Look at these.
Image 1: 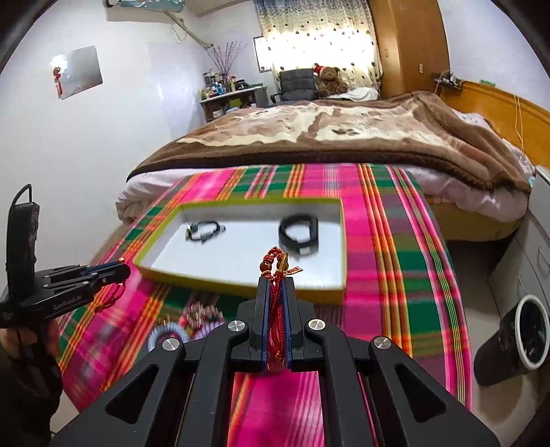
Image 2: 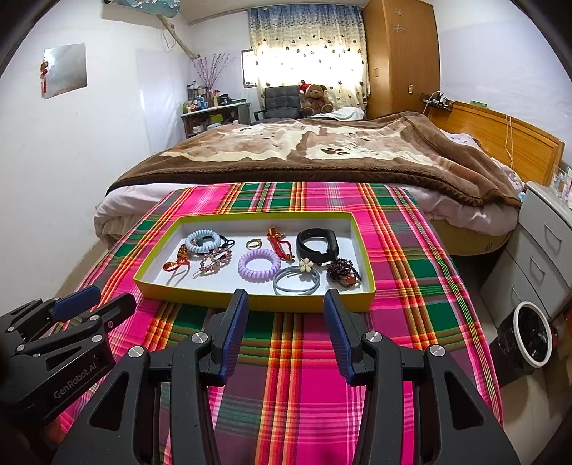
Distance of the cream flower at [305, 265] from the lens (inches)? ~10.1 in
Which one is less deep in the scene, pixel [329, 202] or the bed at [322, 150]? pixel [329, 202]
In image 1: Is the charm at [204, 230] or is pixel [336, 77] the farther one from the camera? pixel [336, 77]
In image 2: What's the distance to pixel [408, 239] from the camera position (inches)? ~11.8 in
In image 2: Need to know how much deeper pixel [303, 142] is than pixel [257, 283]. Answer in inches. ~32.2 in
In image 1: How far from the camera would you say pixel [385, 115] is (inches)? ~43.0 in
